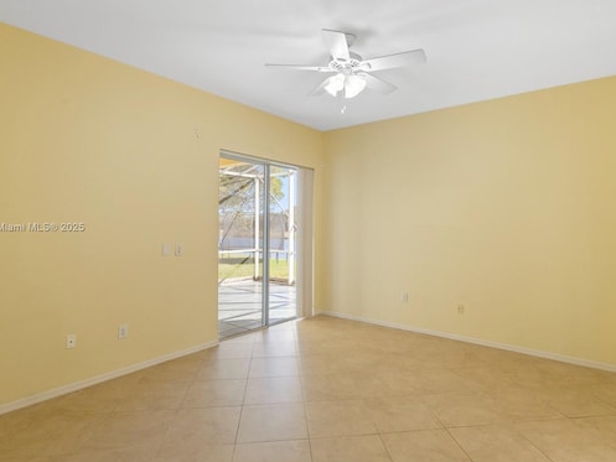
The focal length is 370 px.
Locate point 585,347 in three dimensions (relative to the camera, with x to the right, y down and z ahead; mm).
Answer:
(2718, 1139, 3474)

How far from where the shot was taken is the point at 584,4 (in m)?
2.29

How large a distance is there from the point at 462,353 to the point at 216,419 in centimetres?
262

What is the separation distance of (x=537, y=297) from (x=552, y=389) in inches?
41.5

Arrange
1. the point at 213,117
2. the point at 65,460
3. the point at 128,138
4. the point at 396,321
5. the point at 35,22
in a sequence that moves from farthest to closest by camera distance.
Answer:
the point at 396,321 → the point at 213,117 → the point at 128,138 → the point at 35,22 → the point at 65,460

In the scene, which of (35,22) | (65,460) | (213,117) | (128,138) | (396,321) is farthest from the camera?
(396,321)

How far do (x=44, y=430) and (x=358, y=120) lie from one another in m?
4.50

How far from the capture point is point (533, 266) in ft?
12.4

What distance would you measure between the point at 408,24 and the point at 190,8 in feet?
4.91

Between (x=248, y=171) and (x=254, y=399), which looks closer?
(x=254, y=399)

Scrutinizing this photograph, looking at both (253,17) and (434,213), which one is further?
(434,213)

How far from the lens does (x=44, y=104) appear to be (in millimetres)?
2903

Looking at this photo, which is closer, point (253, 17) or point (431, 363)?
point (253, 17)

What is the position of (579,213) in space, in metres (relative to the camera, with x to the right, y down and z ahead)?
(2.68, -0.17, 3.50)

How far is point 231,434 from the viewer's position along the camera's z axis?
95.2 inches

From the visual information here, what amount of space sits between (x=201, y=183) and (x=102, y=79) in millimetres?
1291

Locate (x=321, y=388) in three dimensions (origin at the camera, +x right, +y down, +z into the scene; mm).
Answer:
(120, 1318, 3070)

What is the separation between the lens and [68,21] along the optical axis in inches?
105

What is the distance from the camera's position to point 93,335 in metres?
3.22

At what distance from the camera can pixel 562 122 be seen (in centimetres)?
359

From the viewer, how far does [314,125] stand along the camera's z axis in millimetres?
5296

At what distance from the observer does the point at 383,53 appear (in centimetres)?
300

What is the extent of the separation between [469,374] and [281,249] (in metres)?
2.95
